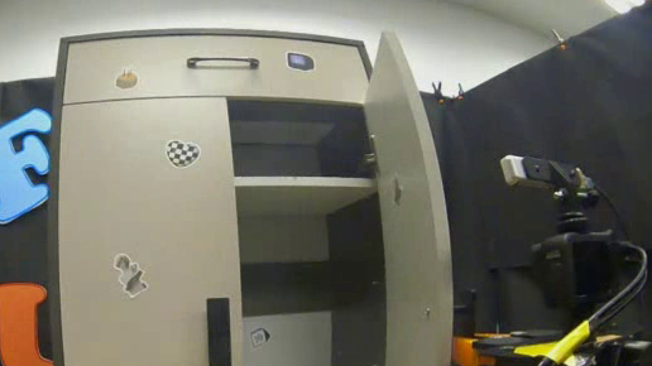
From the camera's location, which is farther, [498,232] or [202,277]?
[498,232]

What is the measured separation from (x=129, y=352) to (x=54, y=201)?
0.844ft

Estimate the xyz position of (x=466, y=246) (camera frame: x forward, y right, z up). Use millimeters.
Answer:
(1280, 476, -203)

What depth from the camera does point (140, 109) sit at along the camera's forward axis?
54.0 centimetres

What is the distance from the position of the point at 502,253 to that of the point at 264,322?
2.879 feet

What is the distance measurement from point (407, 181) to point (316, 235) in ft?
1.322

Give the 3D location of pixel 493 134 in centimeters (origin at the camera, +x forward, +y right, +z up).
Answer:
(134.1, 60.0, 21.9)

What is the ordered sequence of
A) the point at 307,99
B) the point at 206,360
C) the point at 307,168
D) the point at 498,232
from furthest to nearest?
the point at 498,232
the point at 307,168
the point at 307,99
the point at 206,360

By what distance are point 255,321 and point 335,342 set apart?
7.14 inches

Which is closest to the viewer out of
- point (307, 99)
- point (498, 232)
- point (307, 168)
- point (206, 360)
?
point (206, 360)

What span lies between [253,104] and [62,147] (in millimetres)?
303

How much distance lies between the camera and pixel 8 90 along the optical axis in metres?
0.897

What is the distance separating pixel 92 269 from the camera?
44.1 cm

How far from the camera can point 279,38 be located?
68.4 cm

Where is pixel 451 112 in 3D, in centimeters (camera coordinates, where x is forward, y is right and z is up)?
(144.3, 47.8, 30.6)

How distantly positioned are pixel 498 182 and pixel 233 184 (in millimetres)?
1048

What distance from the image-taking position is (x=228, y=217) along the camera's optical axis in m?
0.537

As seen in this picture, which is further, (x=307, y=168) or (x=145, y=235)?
(x=307, y=168)

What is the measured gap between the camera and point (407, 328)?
1.634 feet

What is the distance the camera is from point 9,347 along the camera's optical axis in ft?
2.183

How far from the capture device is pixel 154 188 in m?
0.509

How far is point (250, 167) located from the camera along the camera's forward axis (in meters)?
0.879

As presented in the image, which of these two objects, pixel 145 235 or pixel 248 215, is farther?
pixel 248 215
